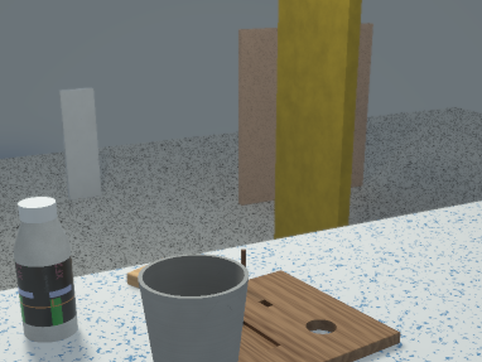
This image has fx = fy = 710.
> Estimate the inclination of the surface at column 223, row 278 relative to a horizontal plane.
Approx. 83°.
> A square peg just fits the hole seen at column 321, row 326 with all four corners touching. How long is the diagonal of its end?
Approx. 26 mm.
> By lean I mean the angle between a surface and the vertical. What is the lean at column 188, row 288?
Approx. 7°.
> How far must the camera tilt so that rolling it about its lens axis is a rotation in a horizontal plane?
Approx. 74°.
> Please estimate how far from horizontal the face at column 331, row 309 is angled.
Approx. 0°.
